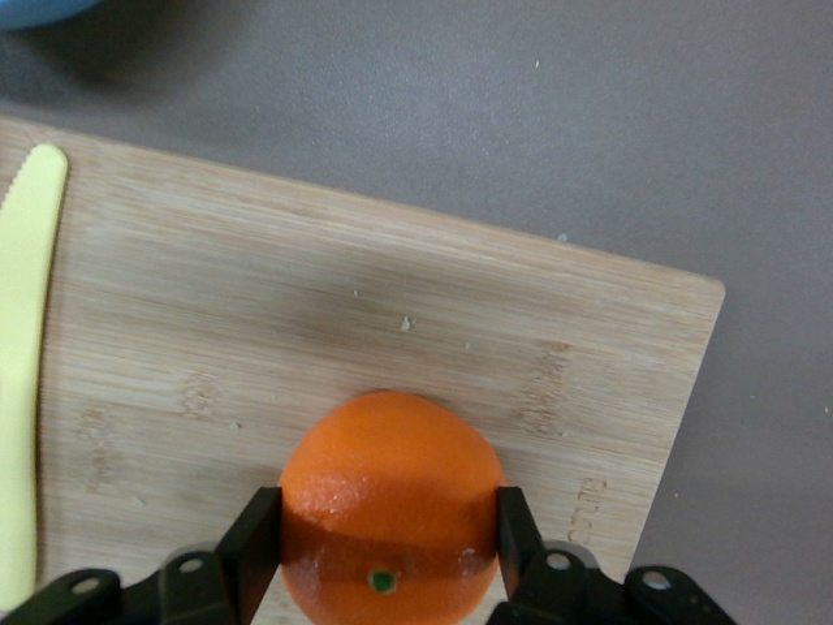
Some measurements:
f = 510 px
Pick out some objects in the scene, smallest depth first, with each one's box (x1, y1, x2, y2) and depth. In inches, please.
1. light green plastic knife: [0, 145, 68, 609]; 6.5 in
2. wooden cutting board: [0, 117, 724, 583]; 7.0 in

